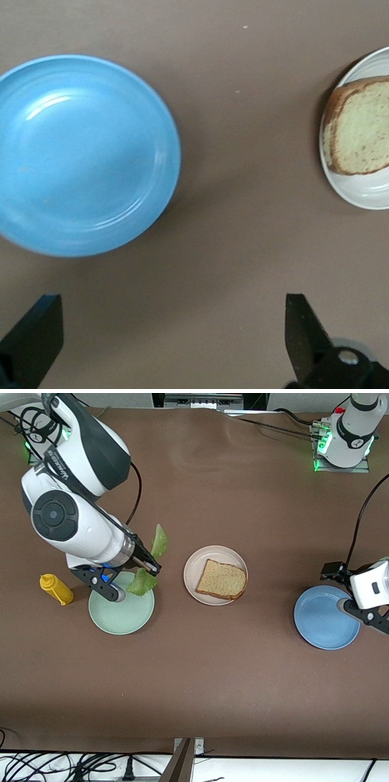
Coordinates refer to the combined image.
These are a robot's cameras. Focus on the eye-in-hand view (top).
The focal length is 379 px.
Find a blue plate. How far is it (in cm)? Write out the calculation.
Pixel: (70, 155)
Edges: (69, 54), (69, 256)
Size in the image = 256 - 54 = 202 px
True size ≈ 19.8 cm
Distance = focal length * true size / size in the image = 379 * 19.8 / 202 = 37.1 cm
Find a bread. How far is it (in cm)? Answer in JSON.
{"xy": [377, 121], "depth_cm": 42.4}
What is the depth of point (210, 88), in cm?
39.5
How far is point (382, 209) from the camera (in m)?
0.46
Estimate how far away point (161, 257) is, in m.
0.43
